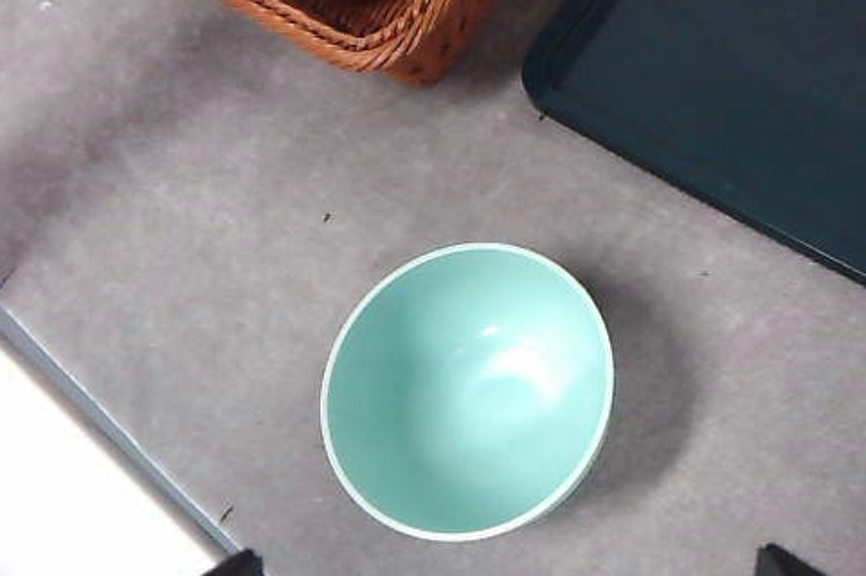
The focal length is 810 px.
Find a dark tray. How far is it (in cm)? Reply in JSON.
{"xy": [865, 103], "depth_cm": 35.0}
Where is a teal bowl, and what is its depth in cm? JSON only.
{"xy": [469, 380], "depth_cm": 36.9}
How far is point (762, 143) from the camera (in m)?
0.359
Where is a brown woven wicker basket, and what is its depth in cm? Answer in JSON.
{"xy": [409, 35], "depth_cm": 36.1}
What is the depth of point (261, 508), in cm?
38.3
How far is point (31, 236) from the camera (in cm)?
47.9
